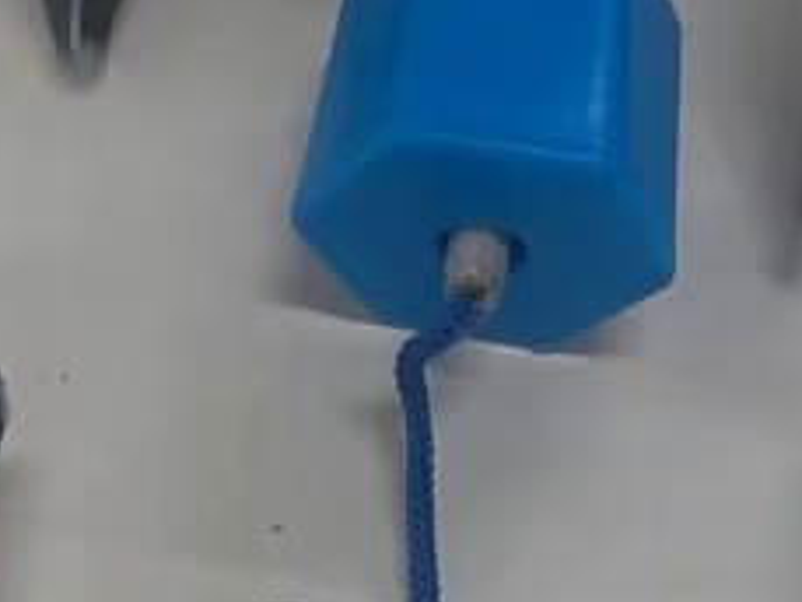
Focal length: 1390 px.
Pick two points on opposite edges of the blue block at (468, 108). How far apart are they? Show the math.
Real size ≈ 3.0 cm
Edges: (323, 85), (676, 142)
Size in the image = √((676 − 323)² + (142 − 85)²) = 358 px
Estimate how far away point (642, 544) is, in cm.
11.5
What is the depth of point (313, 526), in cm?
11.4
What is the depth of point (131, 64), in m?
0.140
